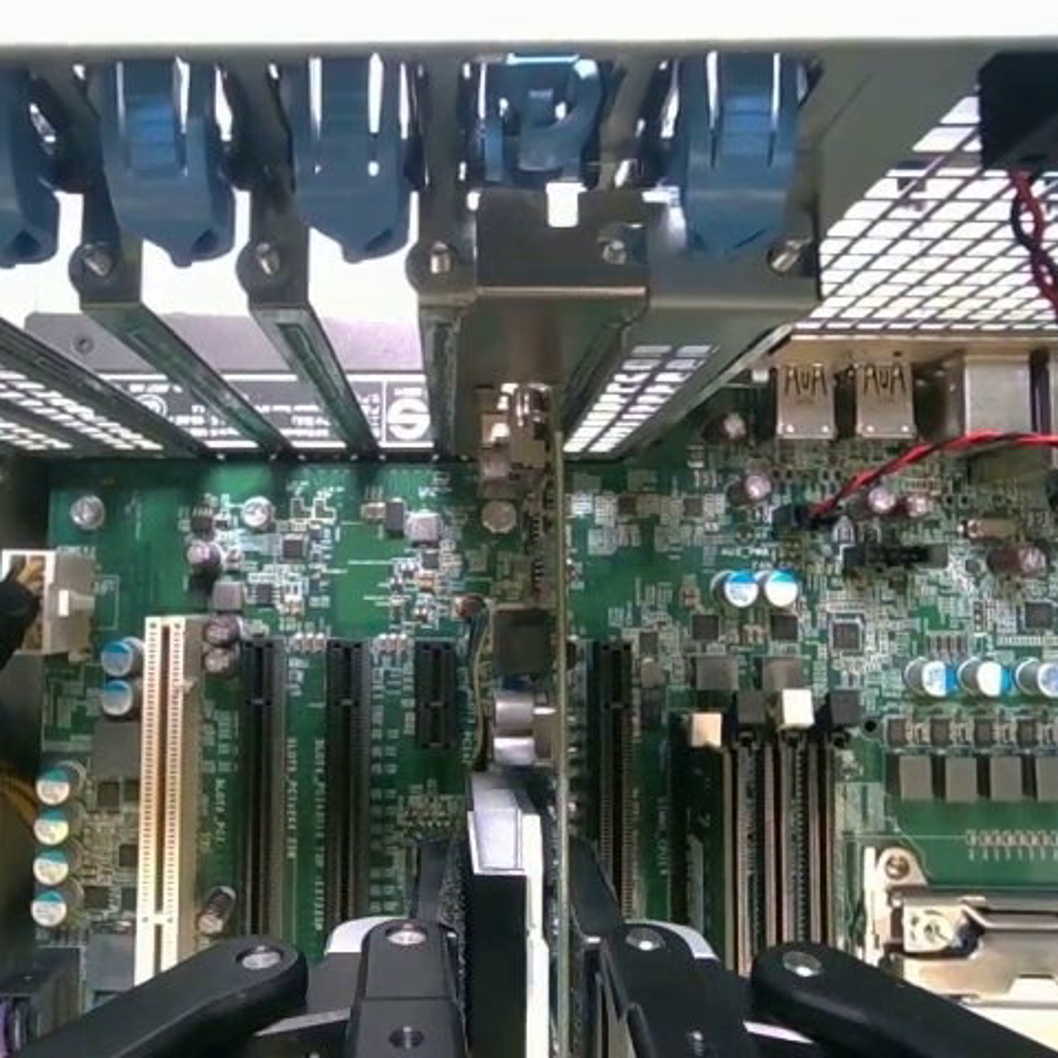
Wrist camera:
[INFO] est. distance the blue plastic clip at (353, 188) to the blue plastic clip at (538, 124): 0.022 m
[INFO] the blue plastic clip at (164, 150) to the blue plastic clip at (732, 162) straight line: 0.058 m
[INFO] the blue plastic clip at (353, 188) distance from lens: 0.091 m
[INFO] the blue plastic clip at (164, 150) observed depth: 0.087 m
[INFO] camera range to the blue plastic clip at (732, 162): 0.088 m
